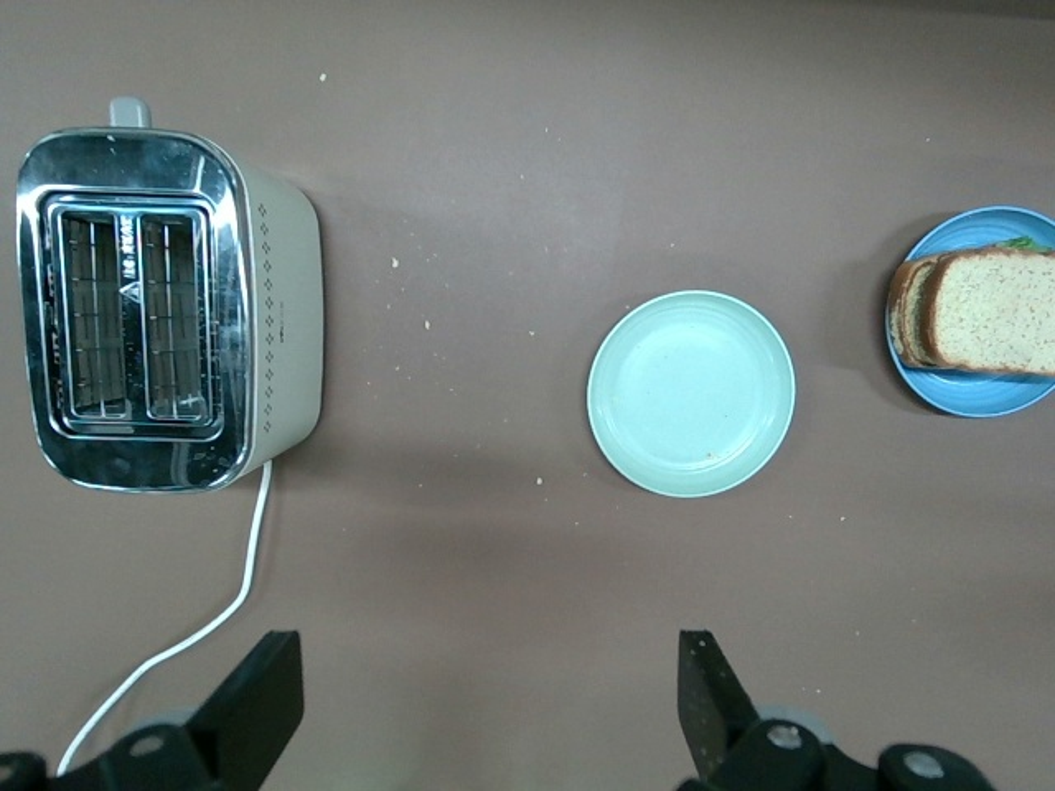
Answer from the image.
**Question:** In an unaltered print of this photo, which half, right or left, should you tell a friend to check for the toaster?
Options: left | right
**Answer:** left

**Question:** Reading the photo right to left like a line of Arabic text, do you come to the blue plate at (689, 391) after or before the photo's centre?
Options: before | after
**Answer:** before

